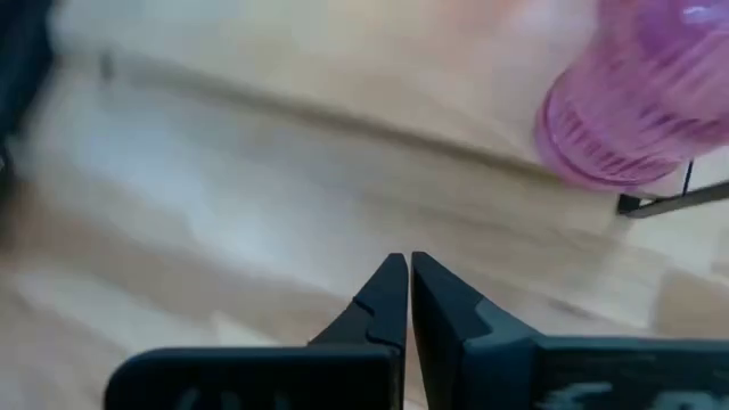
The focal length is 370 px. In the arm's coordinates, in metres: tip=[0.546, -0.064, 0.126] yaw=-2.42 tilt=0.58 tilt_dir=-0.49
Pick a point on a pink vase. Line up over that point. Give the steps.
Pink vase: at (644, 108)
Going straight down, the gripper lands at: (435, 270)
Offset right in the image: about 0.078 m
Offset up in the image: about 0.054 m
Image right, in the arm's axes = (cos(yaw), sin(yaw)) = (cos(-2.42), sin(-2.42)) = (-0.751, -0.661)
Image up, in the arm's axes = (-sin(yaw), cos(yaw)) = (0.661, -0.751)
Move = offset right * image right + offset up * image up = 0.078 * (-0.751, -0.661) + 0.054 * (0.661, -0.751) = (-0.023, -0.092) m
New position = tip + move = (0.546, -0.064) + (-0.023, -0.092) = (0.523, -0.156) m
Distance to move = sqrt((-0.023)^2 + (-0.092)^2) = 0.095 m
Already lined up (within 0.02 m)? 0.095 >= 0.02, so no
